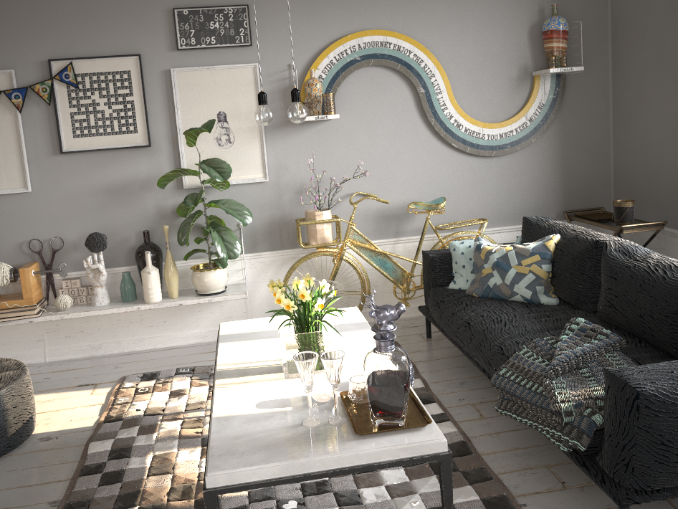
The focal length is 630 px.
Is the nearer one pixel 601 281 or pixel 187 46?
pixel 601 281

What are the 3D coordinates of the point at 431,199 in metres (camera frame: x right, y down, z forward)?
(0.67, -0.40, 4.60)

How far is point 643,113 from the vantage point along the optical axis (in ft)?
14.2

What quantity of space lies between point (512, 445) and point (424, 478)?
47 centimetres

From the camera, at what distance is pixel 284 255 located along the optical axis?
4.51m

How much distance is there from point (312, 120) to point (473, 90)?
46.8 inches

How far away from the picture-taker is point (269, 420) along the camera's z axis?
7.00 ft

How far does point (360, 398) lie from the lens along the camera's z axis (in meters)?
2.17

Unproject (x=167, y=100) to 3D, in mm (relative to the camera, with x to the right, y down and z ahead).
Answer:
(-1149, -1033, 4176)

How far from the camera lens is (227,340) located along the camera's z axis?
295 centimetres

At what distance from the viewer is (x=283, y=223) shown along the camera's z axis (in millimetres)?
4461

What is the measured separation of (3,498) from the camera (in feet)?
9.03

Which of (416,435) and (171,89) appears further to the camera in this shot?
(171,89)

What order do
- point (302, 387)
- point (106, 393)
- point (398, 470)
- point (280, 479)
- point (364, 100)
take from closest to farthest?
point (280, 479), point (302, 387), point (398, 470), point (106, 393), point (364, 100)

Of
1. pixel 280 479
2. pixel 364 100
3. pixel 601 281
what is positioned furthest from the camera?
pixel 364 100

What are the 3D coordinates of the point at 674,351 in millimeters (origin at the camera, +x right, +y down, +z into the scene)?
(1331, 383, 2555)

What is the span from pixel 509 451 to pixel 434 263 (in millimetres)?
1448

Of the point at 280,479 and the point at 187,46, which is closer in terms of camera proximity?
the point at 280,479

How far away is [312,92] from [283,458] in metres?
2.82

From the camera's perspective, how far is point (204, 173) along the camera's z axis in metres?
3.93

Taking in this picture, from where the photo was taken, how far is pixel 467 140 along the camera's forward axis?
4.52m

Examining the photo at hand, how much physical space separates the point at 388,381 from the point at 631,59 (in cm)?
352

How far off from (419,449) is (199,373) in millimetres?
2269
